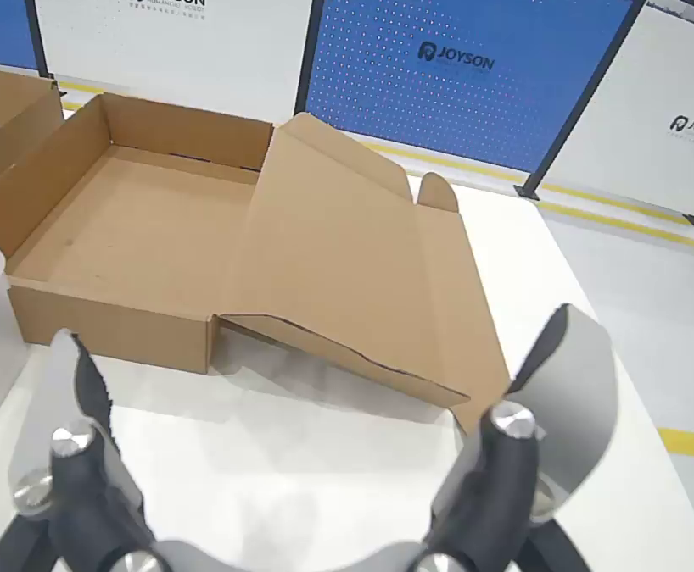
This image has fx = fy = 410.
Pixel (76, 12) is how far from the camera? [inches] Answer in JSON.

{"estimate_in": 78.2}

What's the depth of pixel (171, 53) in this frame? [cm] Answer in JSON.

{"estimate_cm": 215.5}

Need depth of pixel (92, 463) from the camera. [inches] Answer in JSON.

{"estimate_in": 2.7}

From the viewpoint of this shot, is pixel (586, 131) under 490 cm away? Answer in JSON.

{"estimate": true}

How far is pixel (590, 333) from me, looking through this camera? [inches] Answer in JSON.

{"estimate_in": 3.7}

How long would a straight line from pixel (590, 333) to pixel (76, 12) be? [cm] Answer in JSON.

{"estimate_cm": 280.6}

